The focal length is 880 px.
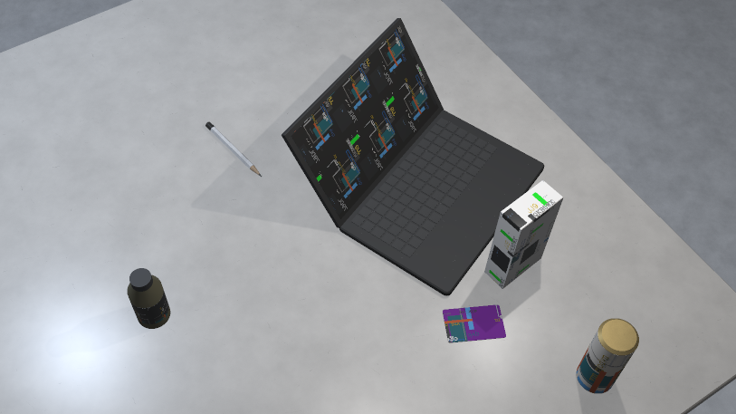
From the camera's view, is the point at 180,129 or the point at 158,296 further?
the point at 180,129

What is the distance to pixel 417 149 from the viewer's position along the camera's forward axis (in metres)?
1.456

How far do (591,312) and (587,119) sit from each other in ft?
3.769

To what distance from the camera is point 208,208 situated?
1.394 m

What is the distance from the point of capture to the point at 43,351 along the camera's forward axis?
1.247 meters

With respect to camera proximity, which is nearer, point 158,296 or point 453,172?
point 158,296

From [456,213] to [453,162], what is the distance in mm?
100

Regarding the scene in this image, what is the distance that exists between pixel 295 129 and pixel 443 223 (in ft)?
0.916

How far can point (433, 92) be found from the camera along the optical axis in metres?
1.486

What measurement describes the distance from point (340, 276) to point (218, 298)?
18.6 cm

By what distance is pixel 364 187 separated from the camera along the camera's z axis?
1394 mm

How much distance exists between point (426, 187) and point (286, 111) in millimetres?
288

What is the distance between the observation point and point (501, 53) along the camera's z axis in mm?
2486

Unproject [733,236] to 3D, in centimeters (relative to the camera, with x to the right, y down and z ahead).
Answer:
(89.3, 7.3, 215.6)

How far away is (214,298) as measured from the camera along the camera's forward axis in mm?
1304

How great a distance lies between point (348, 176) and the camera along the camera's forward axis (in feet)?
4.483

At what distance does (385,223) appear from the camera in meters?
1.372

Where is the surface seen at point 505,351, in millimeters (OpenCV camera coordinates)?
(198, 209, 1268)

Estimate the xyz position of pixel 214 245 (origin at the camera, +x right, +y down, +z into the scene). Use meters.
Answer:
(-0.238, 0.060, 1.355)

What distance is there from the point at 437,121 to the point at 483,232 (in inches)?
9.05
